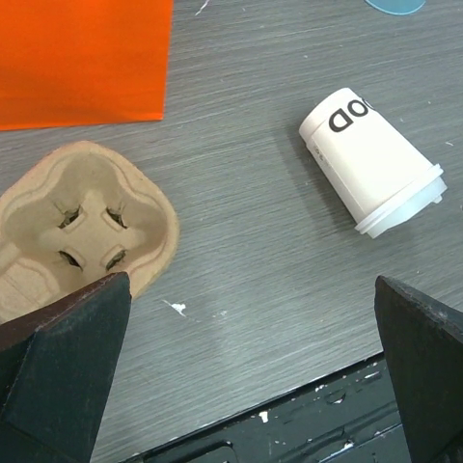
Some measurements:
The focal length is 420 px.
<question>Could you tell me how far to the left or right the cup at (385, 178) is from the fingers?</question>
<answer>0.11 m to the right.</answer>
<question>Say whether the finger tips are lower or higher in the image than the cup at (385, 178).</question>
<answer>Lower.</answer>
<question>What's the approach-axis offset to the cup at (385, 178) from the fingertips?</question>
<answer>Approx. 0.17 m.</answer>
